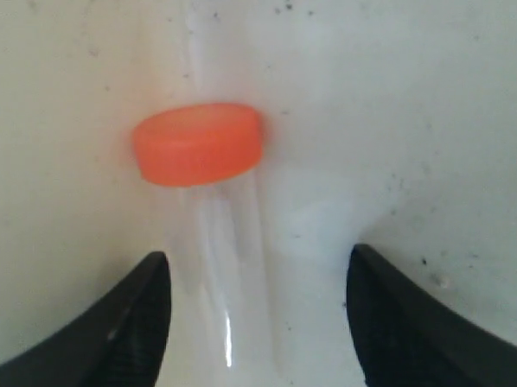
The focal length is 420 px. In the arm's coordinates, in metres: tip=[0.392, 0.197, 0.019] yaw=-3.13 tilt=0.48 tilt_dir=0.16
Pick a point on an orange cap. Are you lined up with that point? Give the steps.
Orange cap: pixel (195, 145)
Spot straight below the gripper: (272, 260)
Gap right in the image ~ -0.012 m
Gap up in the image ~ 0.042 m
Image right, in the arm's axes = (cos(yaw), sin(yaw)) = (cos(-3.13), sin(-3.13)) = (-1.000, -0.012)
Image up, in the arm's axes = (-sin(yaw), cos(yaw)) = (0.012, -1.000)
Move = gap right * image right + gap up * image up = -0.012 * (-1.000, -0.012) + 0.042 * (0.012, -1.000) = (0.013, -0.042) m
Goal = tip + move = (0.392, 0.197) + (0.013, -0.042) = (0.405, 0.155) m
Length of the move = sqrt(0.013**2 + (-0.042)**2) = 0.044 m
Lined up (within 0.02 m)? 0.044 >= 0.02, so no
